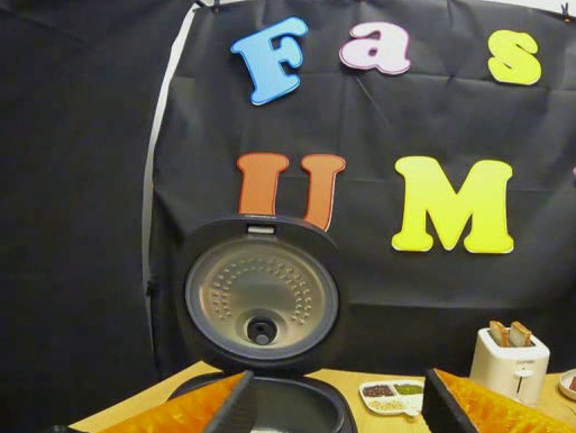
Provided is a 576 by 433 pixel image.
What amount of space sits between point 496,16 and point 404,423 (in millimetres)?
1285

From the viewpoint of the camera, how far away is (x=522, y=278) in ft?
2.430

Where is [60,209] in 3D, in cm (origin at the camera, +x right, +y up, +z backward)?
(-58.2, 2.2, -77.3)

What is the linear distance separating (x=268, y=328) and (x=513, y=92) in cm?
92.9

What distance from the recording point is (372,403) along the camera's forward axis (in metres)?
0.575

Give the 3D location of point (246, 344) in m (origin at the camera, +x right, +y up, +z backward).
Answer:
(-0.060, -0.188, -0.442)

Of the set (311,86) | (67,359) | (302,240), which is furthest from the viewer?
(311,86)

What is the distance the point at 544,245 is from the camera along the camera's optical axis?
73.2 centimetres

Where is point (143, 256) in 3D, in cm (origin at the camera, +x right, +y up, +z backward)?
(-43.9, -13.2, -101.1)

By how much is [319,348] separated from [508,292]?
0.597 m

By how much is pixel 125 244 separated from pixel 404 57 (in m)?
0.992

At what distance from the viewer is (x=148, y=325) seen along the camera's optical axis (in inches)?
38.62

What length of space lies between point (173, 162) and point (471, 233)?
851mm

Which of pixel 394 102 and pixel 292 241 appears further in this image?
pixel 394 102

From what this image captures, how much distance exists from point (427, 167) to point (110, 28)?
1010mm

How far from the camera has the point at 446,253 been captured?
0.816 metres

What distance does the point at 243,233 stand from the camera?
1.298 ft

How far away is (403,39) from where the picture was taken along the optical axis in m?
0.913

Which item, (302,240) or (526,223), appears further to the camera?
(526,223)

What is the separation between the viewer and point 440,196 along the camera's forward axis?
84.2 cm

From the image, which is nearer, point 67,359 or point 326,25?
point 67,359

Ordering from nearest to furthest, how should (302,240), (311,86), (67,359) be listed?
(302,240), (67,359), (311,86)

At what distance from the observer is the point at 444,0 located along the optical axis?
898mm
